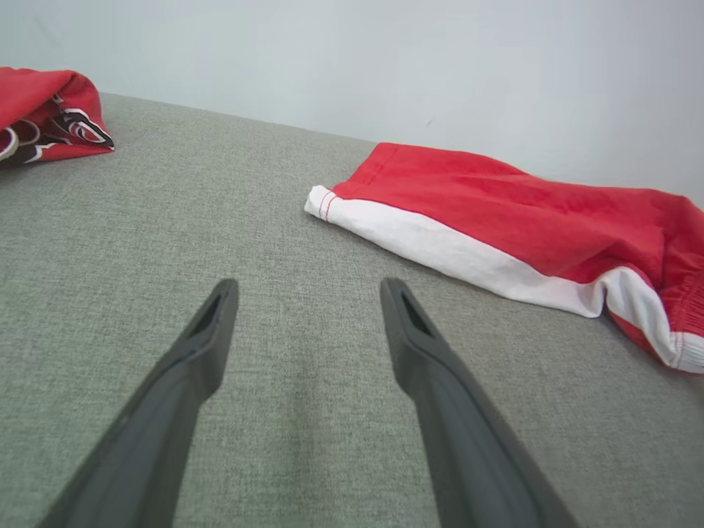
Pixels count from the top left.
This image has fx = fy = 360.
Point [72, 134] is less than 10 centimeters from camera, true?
No.
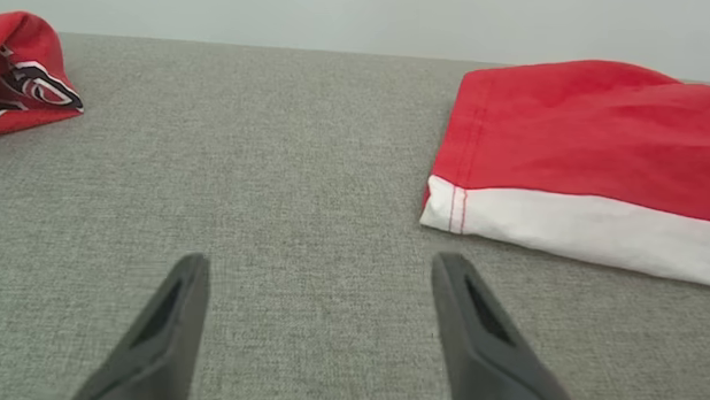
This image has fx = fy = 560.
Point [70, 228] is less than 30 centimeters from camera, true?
Yes.
